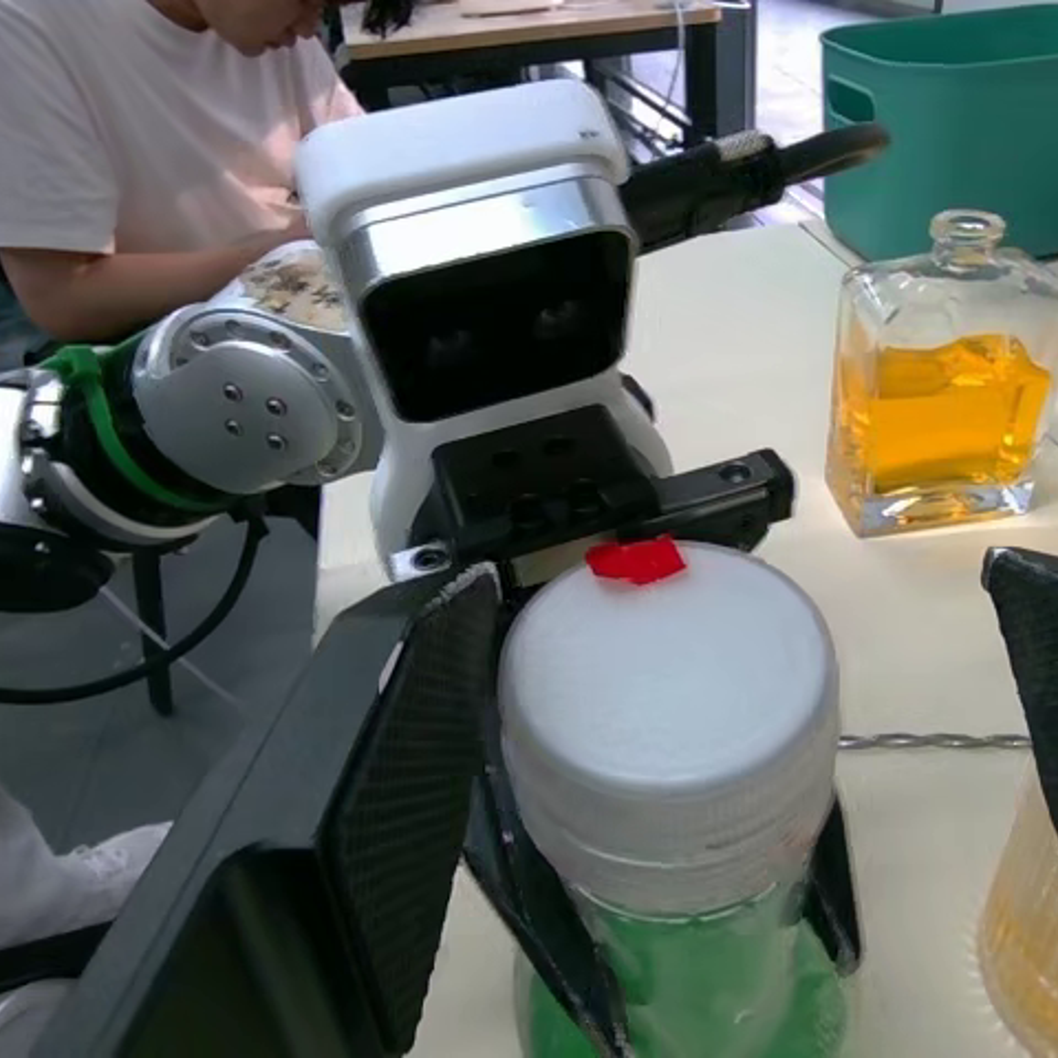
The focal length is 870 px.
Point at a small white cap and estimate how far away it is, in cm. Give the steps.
Pixel: (668, 706)
Opposite edges: (664, 581), (678, 914)
Size in the image = sqrt((678 - 664)^2 + (914 - 581)^2) = 333 px
Real size ≈ 4.0 cm
Depth = focal length * real size / size in the image = 870 * 4.0 / 333 = 10.5 cm
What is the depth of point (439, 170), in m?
0.12
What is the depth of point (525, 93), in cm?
12.2
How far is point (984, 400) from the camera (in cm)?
38.1
